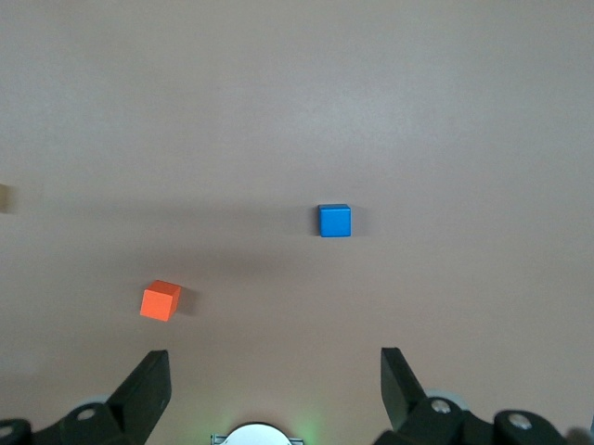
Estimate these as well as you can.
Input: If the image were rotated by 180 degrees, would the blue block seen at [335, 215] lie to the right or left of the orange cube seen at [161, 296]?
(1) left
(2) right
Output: 1
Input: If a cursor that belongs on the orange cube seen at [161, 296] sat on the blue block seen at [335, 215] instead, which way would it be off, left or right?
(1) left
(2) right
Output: 2
